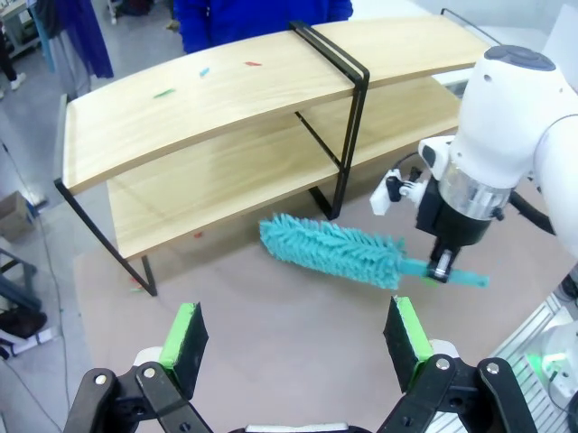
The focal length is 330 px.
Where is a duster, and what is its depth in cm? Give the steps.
Position in the image: (330, 252)
Opposite edges: (337, 275), (348, 228)
Apparent span = √((348 − 337)² + (275 − 228)²) = 48 px
Real span ≈ 8.3 cm
Depth = focal length × real span / apparent span = 330 × 8.3 / 48 = 57.1 cm
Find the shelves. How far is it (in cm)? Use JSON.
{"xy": [227, 100], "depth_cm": 40.2}
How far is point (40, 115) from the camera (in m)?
2.013
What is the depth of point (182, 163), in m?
0.586
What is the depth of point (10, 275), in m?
1.413
